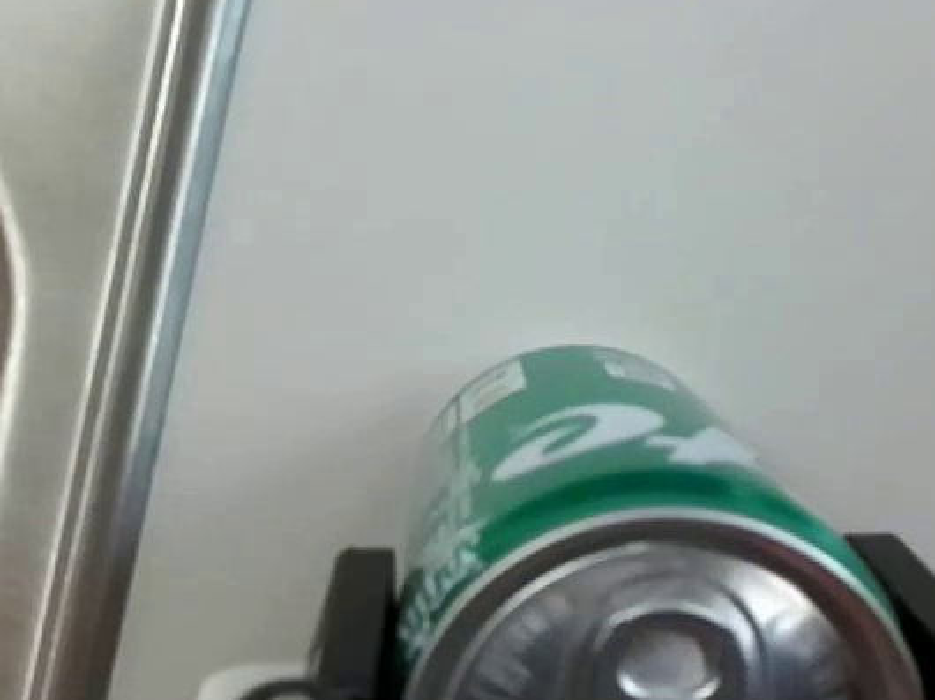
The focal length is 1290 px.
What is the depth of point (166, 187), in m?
0.222
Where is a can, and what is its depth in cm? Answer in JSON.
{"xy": [653, 651], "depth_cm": 13.8}
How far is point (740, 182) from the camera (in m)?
0.225
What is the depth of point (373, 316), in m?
0.234
